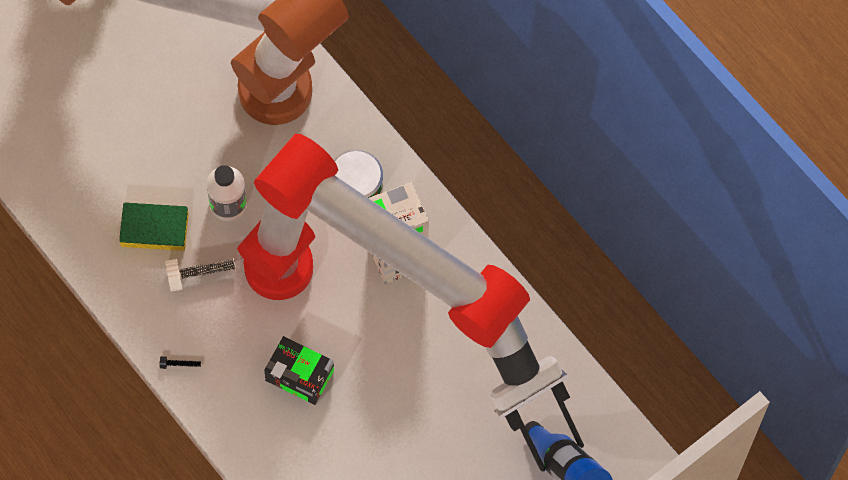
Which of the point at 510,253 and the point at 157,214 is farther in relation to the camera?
the point at 510,253

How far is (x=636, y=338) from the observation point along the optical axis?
489.3 centimetres

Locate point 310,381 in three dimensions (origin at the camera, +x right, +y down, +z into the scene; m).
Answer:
(-0.171, 0.214, 4.159)

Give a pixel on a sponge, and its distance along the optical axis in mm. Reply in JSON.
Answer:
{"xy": [154, 226], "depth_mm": 4273}

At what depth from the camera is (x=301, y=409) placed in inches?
165.15

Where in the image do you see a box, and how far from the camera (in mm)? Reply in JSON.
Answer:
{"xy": [299, 370], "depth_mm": 4165}

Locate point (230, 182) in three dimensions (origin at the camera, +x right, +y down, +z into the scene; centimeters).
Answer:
(-29.5, -8.8, 420.6)

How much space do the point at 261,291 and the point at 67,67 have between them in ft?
1.65

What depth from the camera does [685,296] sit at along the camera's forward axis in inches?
186.12

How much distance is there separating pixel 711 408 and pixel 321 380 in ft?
3.14

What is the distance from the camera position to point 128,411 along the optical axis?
15.845 feet

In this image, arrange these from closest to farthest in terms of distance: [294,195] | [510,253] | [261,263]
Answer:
[294,195] < [261,263] < [510,253]

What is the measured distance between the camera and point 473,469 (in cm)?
416.4

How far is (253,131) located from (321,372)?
43.7cm

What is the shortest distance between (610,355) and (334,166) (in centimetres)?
117.4

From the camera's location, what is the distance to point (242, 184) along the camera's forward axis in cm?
423.6

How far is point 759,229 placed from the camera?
4237 millimetres

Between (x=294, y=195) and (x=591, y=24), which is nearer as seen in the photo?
(x=294, y=195)

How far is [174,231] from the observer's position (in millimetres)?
4270
